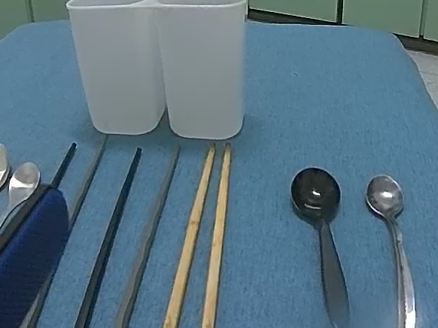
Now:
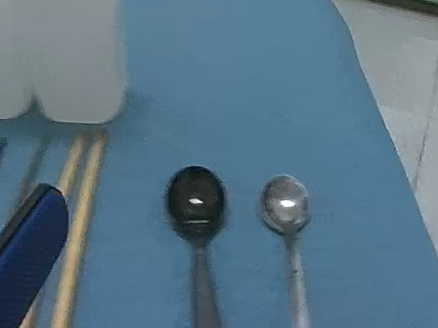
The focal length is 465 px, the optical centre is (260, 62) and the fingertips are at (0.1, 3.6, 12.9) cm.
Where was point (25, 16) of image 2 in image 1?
[163, 48]
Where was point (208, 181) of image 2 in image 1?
[325, 179]
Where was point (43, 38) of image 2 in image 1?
[182, 65]
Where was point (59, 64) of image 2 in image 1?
[190, 89]
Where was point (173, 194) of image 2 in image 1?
[296, 188]
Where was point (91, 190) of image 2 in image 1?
[226, 188]
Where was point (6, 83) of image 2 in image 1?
[141, 104]
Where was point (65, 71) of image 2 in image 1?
[195, 95]
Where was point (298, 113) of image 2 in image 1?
[387, 132]
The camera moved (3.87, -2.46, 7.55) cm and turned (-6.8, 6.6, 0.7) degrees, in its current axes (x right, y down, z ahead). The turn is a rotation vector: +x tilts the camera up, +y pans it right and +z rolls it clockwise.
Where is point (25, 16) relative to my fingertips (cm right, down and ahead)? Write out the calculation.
Match in image 1: (163, 48)
Lens distortion: too large to triangulate
Estimated depth ≈ 27.5 cm
Right of the camera ≈ -15.4 cm
Down from the camera ≈ -3.0 cm
From the fingertips = (right, down, depth) - fingertips = (-15.4, -3.0, 27.5) - (0.1, 3.6, 12.9) = (-15.5, -6.6, 14.6) cm
Would the fingertips close on that exact spot? no
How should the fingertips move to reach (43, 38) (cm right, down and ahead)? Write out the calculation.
Match in image 1: (182, 65)
Lens distortion: too large to triangulate
Estimated depth ≈ 28.0 cm
Right of the camera ≈ -14.2 cm
Down from the camera ≈ -1.6 cm
From the fingertips = (right, down, depth) - fingertips = (-14.2, -1.6, 28.0) - (0.1, 3.6, 12.9) = (-14.3, -5.2, 15.1) cm
Would the fingertips close on that exact spot? no
